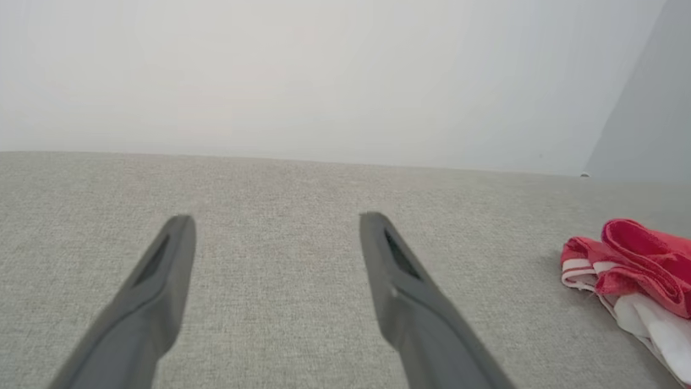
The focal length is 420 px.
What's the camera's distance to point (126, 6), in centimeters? 48 centimeters
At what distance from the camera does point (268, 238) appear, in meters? 0.33 meters
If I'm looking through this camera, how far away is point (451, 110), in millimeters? 682 millimeters
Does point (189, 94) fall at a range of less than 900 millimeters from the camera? yes
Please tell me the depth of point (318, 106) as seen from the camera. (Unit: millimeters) 622 millimeters
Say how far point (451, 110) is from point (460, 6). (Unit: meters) 0.16 meters
